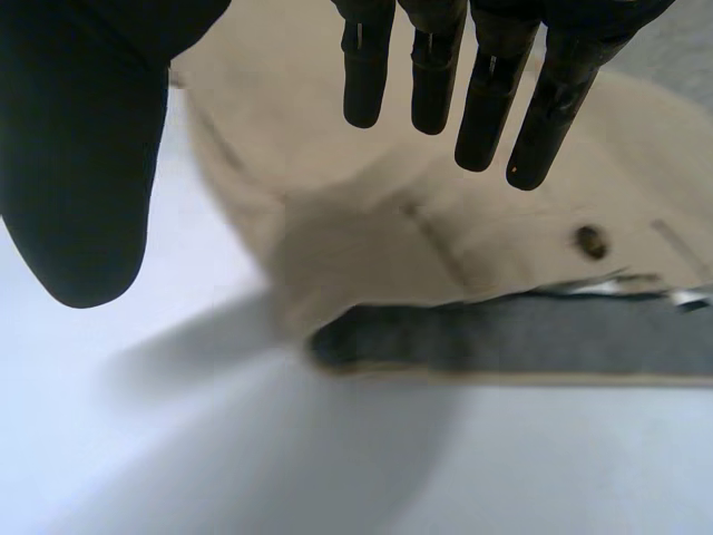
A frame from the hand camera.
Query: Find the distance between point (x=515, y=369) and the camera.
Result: Roughly 13 inches.
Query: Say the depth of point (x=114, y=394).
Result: 11 inches from the camera.
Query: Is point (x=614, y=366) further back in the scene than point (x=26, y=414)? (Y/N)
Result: Y
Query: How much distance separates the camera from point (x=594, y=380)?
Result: Depth: 13 inches.
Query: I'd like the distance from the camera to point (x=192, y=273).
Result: Around 13 inches.
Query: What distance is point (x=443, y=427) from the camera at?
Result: About 12 inches from the camera.
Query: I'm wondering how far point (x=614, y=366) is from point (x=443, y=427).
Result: The distance is about 6 inches.
